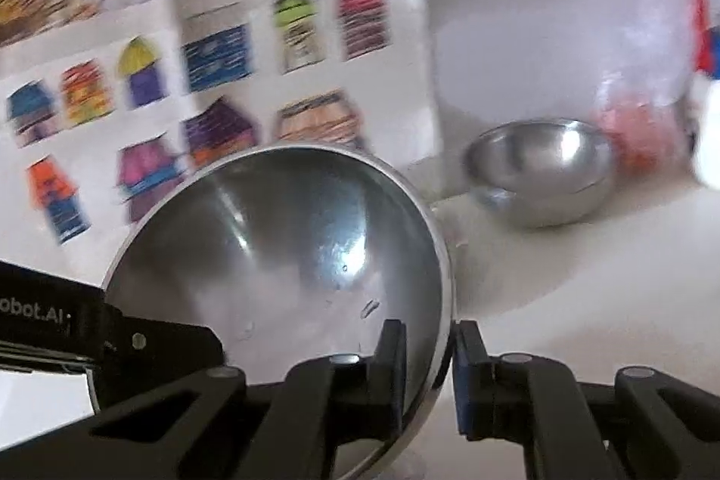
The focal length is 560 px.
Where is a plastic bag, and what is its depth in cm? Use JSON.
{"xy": [640, 95], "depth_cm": 41.9}
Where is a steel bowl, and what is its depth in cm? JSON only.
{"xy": [539, 174], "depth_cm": 46.5}
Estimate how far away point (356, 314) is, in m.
0.187
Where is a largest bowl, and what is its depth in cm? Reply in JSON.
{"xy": [287, 249], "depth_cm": 19.6}
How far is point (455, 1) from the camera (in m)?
0.437
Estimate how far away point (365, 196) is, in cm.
18.7
